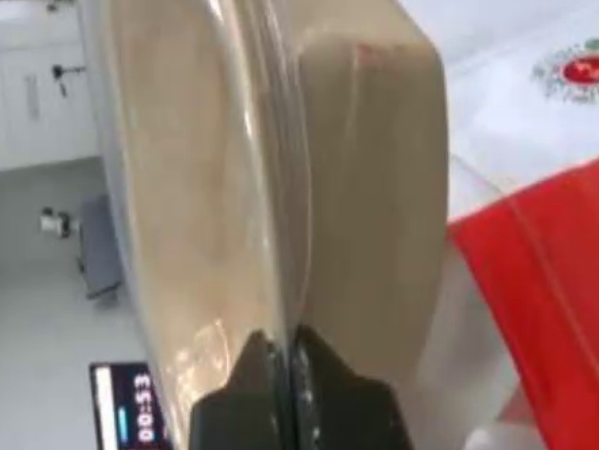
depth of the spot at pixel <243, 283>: 0.188 metres.
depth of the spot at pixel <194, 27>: 0.177 metres.
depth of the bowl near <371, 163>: 0.168 metres.
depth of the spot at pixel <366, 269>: 0.172 metres.
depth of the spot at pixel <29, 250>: 4.691 metres.
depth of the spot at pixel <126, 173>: 0.197 metres.
